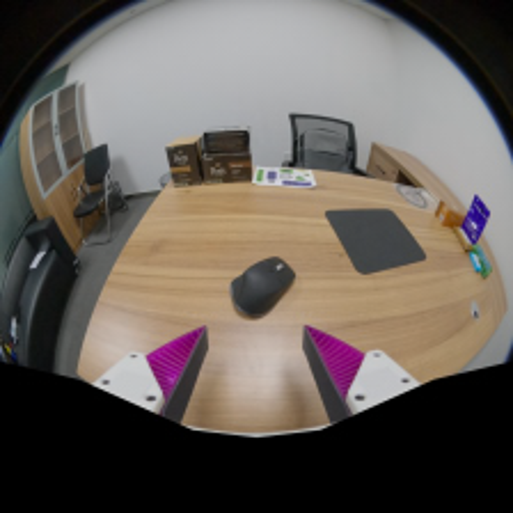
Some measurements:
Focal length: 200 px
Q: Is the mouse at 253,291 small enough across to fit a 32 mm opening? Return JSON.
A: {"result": false}
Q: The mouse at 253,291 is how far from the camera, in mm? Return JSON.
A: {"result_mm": 294}
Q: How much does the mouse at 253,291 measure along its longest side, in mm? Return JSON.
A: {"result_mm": 109}
